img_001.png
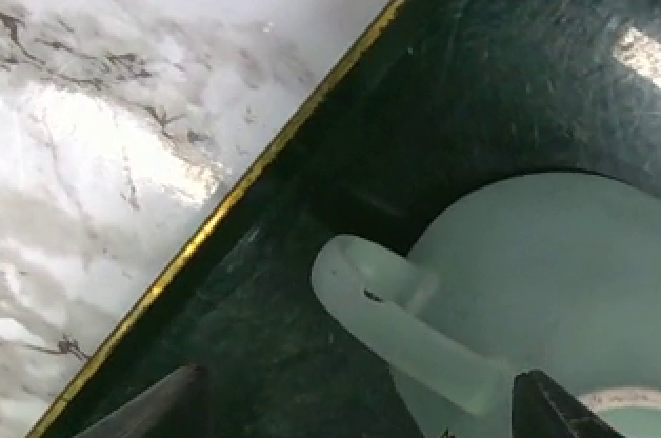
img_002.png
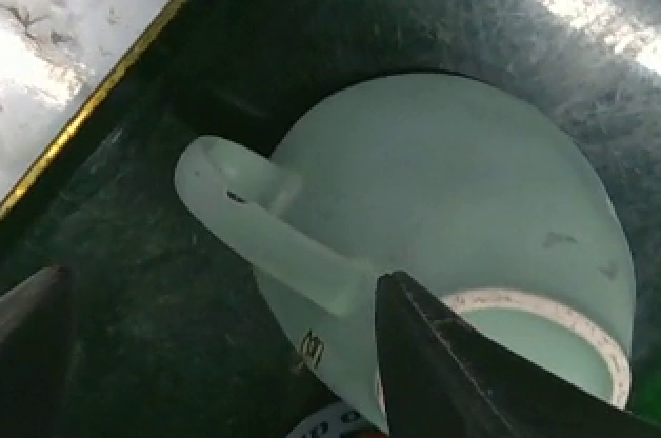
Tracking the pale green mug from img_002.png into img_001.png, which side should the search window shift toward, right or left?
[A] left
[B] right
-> B
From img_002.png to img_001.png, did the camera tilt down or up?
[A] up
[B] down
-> A
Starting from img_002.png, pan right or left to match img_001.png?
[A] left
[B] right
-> A
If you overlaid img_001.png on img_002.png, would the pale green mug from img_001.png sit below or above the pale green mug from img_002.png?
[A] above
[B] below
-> B
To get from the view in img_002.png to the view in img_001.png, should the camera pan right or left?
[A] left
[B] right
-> A
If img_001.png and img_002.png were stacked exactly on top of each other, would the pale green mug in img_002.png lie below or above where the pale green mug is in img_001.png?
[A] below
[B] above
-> B
